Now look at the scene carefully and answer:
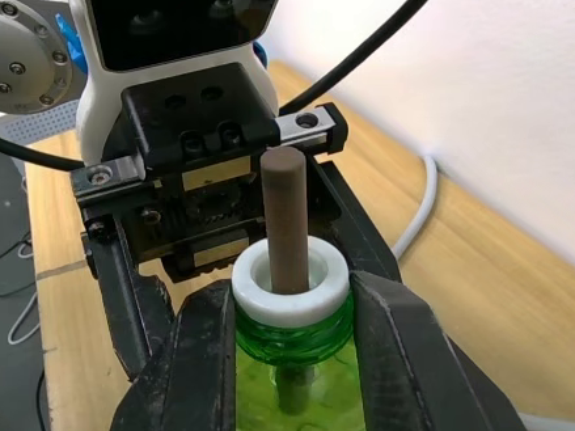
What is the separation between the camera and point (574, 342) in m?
0.25

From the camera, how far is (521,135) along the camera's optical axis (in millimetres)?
302

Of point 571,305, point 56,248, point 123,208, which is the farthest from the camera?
point 56,248

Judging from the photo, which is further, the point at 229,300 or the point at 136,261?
the point at 136,261

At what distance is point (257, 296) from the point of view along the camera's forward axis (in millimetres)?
91

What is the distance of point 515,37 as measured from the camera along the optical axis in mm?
278

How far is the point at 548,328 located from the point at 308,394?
0.678 ft

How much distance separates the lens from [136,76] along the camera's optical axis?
135 millimetres

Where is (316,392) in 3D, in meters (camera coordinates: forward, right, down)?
(0.097, 0.006, 0.034)

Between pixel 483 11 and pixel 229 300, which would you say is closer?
pixel 229 300

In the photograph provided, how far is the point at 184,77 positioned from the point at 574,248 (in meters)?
0.25

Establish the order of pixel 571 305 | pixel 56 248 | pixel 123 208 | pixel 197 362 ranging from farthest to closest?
pixel 56 248
pixel 571 305
pixel 123 208
pixel 197 362

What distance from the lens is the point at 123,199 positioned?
0.13m

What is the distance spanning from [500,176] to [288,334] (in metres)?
0.28

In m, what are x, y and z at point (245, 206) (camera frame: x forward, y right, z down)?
(0.148, -0.012, -0.002)

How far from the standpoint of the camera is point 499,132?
1.042 ft

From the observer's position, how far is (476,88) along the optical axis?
0.32 metres

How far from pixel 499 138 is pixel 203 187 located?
9.46 inches

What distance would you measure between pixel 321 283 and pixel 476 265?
0.23m

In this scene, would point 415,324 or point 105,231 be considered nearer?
point 415,324

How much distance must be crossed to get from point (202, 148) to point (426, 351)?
0.255 ft

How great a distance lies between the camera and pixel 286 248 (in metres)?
0.09

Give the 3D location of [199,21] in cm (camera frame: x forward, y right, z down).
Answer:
(11.5, -2.0, -4.3)
